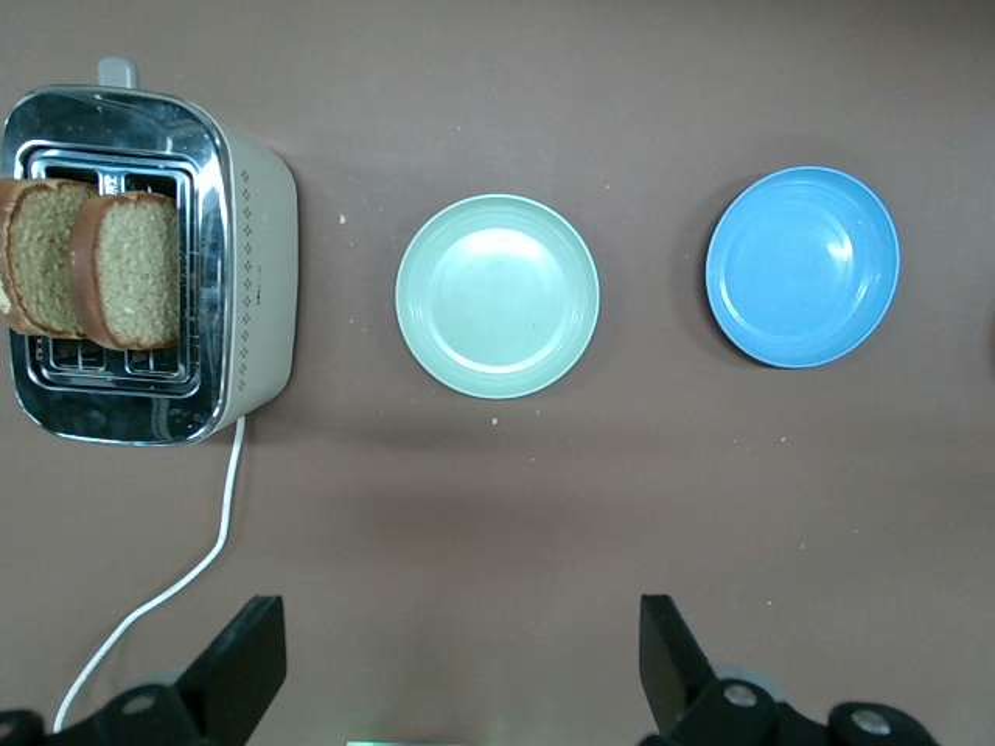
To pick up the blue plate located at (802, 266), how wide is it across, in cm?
~19.5 cm.

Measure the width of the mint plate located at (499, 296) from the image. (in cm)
~20.0 cm.

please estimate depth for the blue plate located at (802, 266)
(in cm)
~61.2 cm.

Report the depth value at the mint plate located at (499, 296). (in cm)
~60.9 cm.

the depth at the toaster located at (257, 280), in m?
~0.482 m.

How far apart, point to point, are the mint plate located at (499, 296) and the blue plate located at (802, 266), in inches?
~12.3 in.

